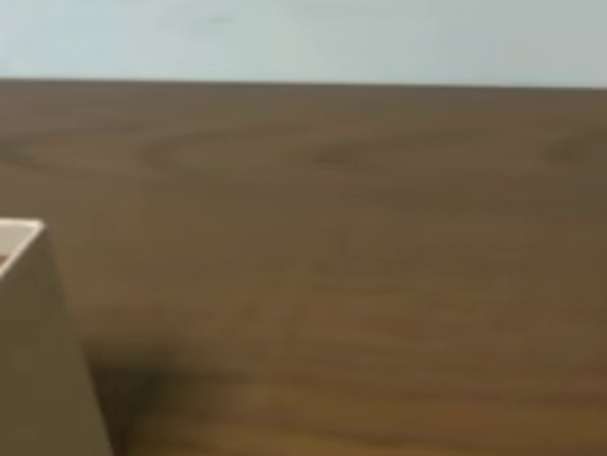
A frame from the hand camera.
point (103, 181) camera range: 21.1 in.
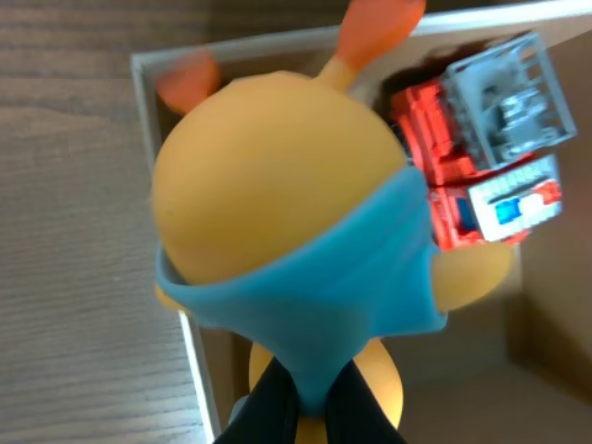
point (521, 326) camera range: 9.8 in.
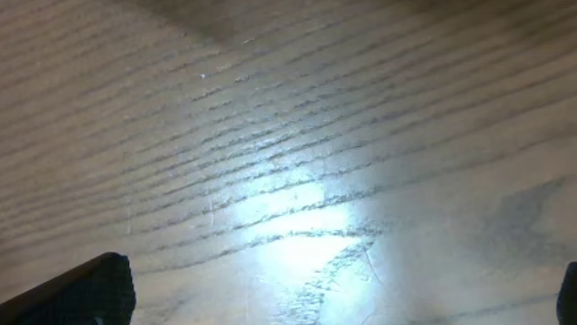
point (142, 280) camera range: 7.7 in.
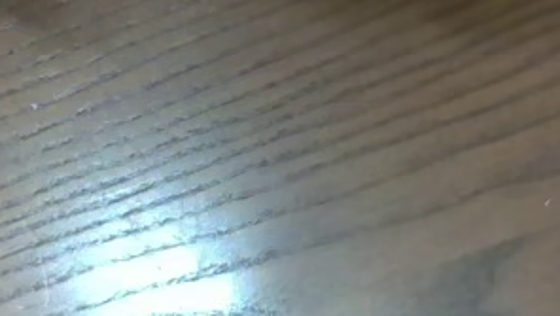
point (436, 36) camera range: 6.3 in.
